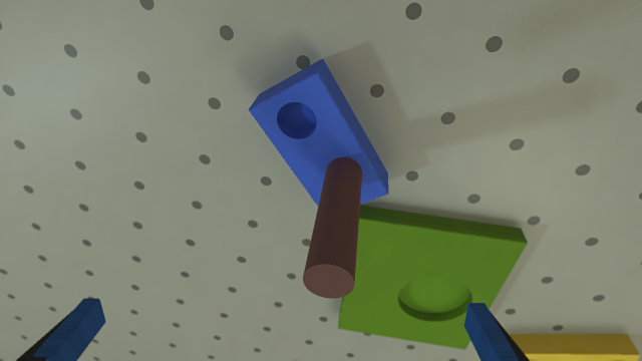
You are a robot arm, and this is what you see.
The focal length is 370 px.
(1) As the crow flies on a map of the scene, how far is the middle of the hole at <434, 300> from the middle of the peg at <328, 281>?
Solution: 12.0 cm
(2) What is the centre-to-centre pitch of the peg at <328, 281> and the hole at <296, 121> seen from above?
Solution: 3.6 cm
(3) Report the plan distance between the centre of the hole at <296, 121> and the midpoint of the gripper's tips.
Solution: 2.2 cm
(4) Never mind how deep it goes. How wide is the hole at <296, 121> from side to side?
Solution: 1.9 cm
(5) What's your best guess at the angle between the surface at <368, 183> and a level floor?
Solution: 0°
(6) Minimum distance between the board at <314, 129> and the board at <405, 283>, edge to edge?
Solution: 1.4 cm
